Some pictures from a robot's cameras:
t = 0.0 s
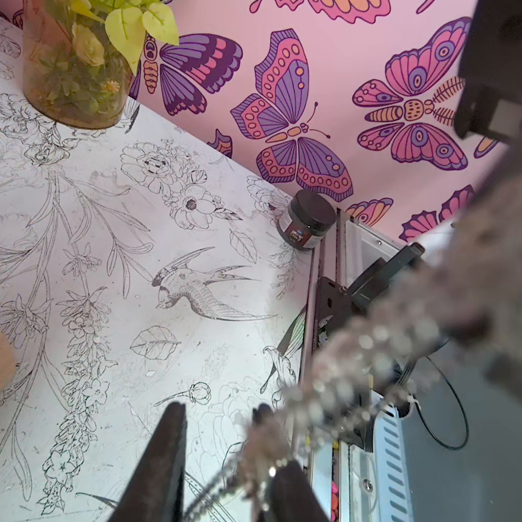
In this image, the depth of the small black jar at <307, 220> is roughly 491 mm.
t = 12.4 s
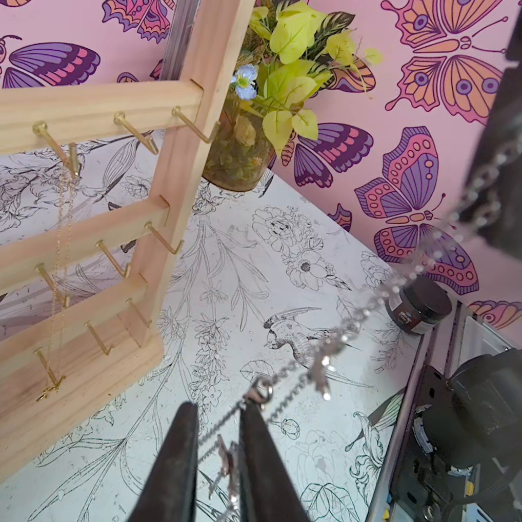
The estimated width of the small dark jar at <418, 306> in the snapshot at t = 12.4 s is 91 mm.
